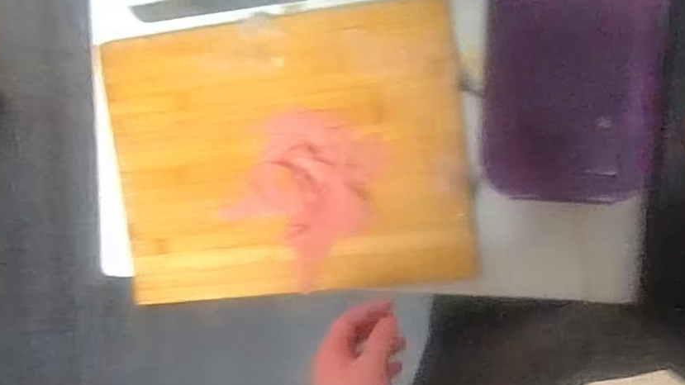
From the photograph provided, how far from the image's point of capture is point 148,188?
0.709 m

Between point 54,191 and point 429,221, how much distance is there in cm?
167.9

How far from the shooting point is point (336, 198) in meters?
0.641

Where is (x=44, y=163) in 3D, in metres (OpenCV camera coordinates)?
(-0.887, -0.092, 1.975)

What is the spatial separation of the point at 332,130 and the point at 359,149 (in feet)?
0.116

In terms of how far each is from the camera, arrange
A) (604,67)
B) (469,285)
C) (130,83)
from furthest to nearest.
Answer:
(130,83) > (469,285) > (604,67)

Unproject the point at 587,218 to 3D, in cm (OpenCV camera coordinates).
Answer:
(25.6, 2.7, 57.5)

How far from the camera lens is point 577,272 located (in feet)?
1.921

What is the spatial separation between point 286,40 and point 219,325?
1492 millimetres

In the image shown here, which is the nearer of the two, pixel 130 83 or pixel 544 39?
pixel 544 39

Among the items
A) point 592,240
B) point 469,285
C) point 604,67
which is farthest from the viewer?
point 469,285

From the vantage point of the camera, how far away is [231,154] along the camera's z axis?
0.679 m

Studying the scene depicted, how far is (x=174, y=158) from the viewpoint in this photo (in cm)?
69.8

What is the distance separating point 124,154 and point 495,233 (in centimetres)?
42.6

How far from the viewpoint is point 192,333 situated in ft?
6.343

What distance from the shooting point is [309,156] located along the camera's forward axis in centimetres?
64.0

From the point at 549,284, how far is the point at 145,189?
462 mm

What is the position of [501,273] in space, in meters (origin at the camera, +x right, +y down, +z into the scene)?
(0.173, 0.087, 0.612)

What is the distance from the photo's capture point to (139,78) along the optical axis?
69.5cm

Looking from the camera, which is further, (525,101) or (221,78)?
(221,78)

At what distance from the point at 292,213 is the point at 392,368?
0.197 m

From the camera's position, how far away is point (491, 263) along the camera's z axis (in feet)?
2.026

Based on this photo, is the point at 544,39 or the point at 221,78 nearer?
the point at 544,39
